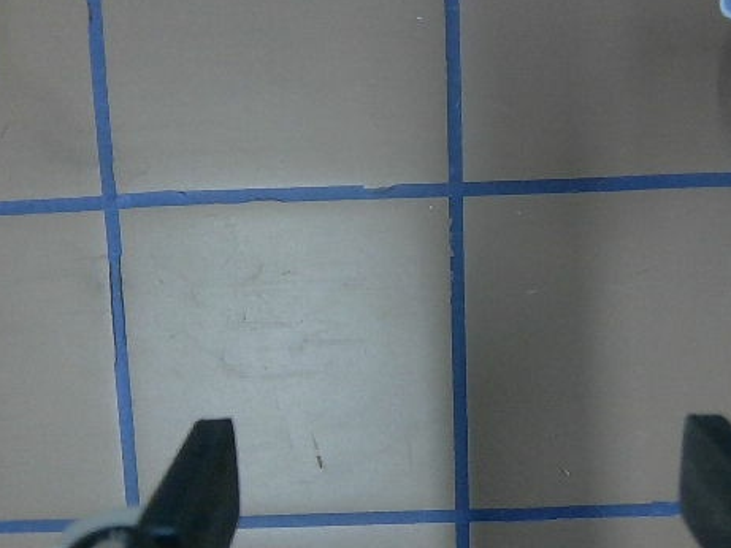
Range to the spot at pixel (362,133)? The camera is 50.3 centimetres from the spot at pixel (362,133).
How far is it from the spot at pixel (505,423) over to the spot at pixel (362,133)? approx 22.8 centimetres
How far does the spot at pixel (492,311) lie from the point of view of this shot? Depth: 51.5 centimetres.
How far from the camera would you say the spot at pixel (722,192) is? I'd estimate 49.4 centimetres.
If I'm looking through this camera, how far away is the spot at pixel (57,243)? Around 52.6 centimetres.
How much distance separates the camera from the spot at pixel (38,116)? Roughly 51.3 centimetres from the viewpoint.
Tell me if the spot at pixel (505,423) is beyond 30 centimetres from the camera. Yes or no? Yes.
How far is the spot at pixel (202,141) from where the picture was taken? I'd say 50.9 centimetres.
